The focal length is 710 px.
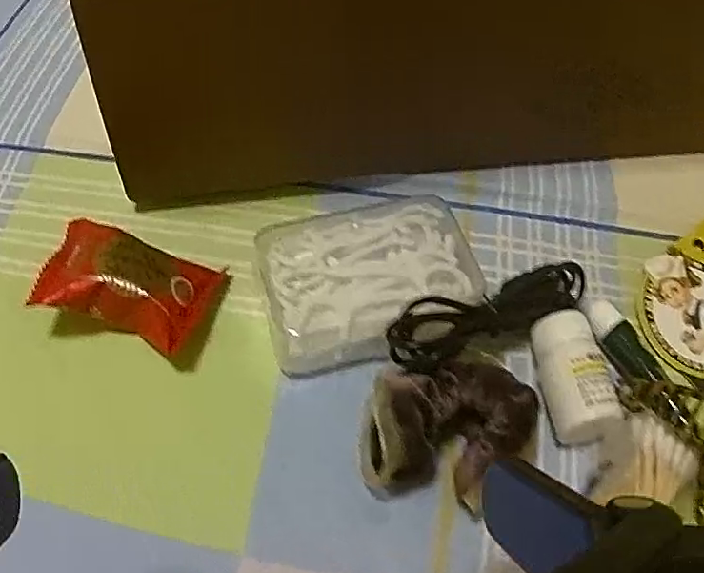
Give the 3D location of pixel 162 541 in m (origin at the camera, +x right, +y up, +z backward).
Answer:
(-0.066, -0.091, -0.236)

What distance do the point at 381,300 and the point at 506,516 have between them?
15.2cm

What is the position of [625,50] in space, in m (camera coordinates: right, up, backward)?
(0.121, 0.101, -0.281)

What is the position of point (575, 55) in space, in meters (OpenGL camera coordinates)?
(0.097, 0.096, -0.280)

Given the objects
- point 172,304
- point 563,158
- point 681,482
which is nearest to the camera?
point 681,482

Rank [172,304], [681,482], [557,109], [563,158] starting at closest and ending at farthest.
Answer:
[681,482]
[172,304]
[557,109]
[563,158]

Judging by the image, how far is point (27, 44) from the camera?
376mm

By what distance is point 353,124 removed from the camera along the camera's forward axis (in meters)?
0.295

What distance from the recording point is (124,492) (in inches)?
9.62

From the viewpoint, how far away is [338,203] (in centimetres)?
32.5

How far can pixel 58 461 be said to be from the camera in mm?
248

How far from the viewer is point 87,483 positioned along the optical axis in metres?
0.245

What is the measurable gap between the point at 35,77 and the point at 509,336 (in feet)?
0.946

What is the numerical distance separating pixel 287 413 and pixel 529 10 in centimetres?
18.2

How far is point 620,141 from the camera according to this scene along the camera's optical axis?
1.100 ft

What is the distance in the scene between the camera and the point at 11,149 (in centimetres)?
33.3

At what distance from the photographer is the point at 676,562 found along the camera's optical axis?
8.4 cm

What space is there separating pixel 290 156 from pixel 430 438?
0.138m

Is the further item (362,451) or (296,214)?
(296,214)

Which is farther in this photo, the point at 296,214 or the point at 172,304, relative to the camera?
the point at 296,214

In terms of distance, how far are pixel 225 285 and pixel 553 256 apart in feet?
0.484

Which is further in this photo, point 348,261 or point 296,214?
point 296,214

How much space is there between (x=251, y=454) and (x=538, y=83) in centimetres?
19.3
